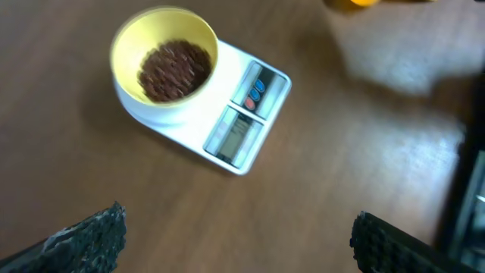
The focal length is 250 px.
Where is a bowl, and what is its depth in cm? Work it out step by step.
Pixel: (164, 23)
Edges: (110, 57), (217, 57)
Size in the image = 217 - 110 = 107 px
Real size ≈ 11.9 cm
Distance from the camera = focal length · real size / size in the image = 250 · 11.9 / 107 = 27.8 cm
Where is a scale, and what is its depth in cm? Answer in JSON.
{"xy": [221, 125], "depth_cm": 32.0}
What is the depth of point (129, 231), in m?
0.310
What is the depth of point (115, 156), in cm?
33.2
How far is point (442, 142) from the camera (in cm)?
33.9
